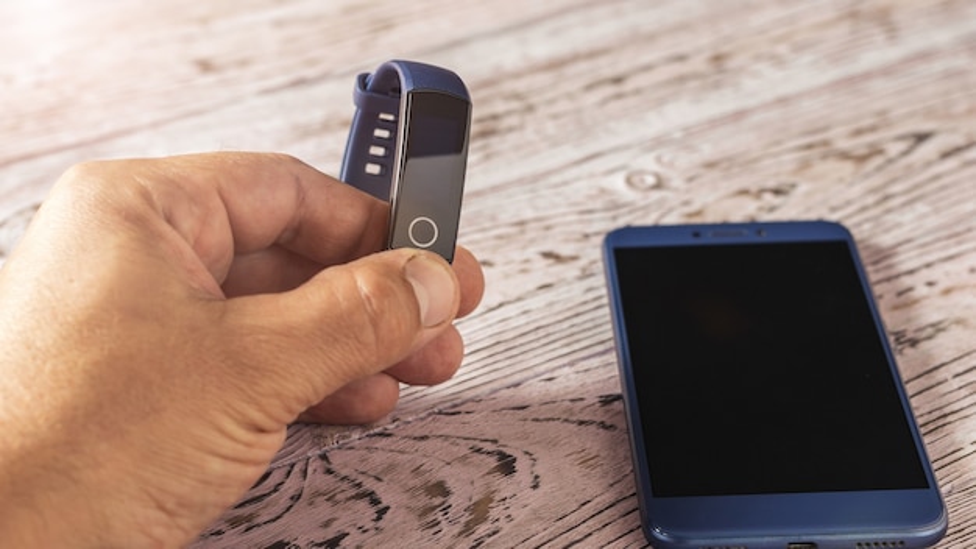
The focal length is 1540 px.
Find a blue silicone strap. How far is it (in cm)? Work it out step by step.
Pixel: (385, 119)
Opposite edges: (350, 183), (420, 63)
Size in pixels = √((420 − 350)² + (183 − 63)²) = 139 px
True size ≈ 3.6 cm
Depth = focal length × true size ÷ size in pixels = 1540 × 3.6 ÷ 139 = 39.9 cm
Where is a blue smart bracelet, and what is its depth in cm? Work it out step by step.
Pixel: (412, 150)
Opposite edges: (399, 61), (424, 248)
Size in pixels = √((424 − 399)² + (248 − 61)²) = 189 px
True size ≈ 4.4 cm
Depth = focal length × true size ÷ size in pixels = 1540 × 4.4 ÷ 189 = 35.9 cm
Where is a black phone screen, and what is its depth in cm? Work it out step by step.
Pixel: (761, 373)
Opposite edges: (615, 258), (926, 485)
Size in pixels = √((926 − 615)² + (485 − 258)²) = 385 px
True size ≈ 9.5 cm
Depth = focal length × true size ÷ size in pixels = 1540 × 9.5 ÷ 385 = 38.0 cm
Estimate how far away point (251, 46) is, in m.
0.497
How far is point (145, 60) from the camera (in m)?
0.489
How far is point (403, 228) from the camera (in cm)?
35.7
